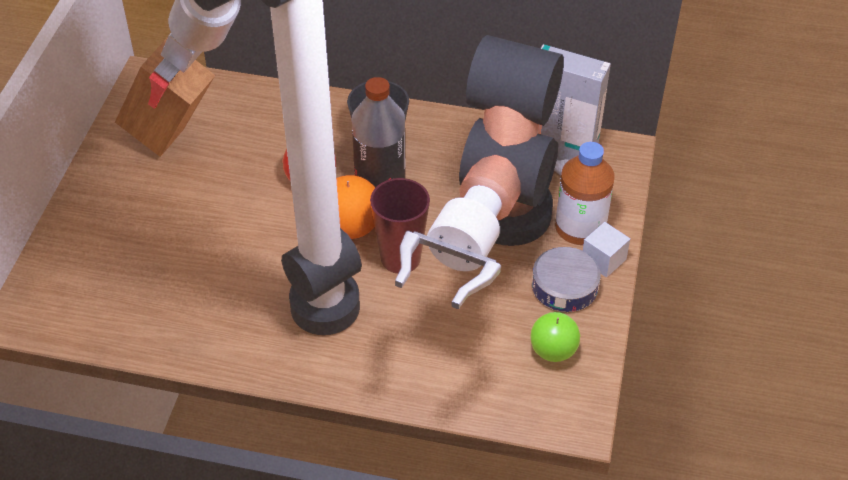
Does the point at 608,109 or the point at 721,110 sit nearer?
the point at 608,109

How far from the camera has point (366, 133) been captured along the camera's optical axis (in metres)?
1.630

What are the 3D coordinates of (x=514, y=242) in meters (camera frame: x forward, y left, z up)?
(1.674, -0.118, -0.003)

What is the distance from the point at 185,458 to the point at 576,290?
0.552 meters

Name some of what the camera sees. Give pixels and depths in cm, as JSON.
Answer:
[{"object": "cup", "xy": [399, 206], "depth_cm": 163.7}]

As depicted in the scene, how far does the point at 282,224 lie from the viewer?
1707mm

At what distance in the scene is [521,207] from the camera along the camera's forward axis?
1661mm

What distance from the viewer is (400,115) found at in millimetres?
1641

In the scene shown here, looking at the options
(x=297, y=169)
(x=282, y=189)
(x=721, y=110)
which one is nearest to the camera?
(x=297, y=169)

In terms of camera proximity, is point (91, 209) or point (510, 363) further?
point (91, 209)

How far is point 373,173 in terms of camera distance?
1681 millimetres

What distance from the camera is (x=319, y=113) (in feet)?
4.373

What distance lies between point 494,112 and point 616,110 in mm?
762

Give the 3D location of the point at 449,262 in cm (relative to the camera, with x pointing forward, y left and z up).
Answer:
(144.8, -2.9, -2.5)

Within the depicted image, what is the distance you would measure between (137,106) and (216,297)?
0.933ft

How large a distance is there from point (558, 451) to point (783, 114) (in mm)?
1701

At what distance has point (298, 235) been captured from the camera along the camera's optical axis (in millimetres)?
1489

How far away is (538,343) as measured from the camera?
5.034ft
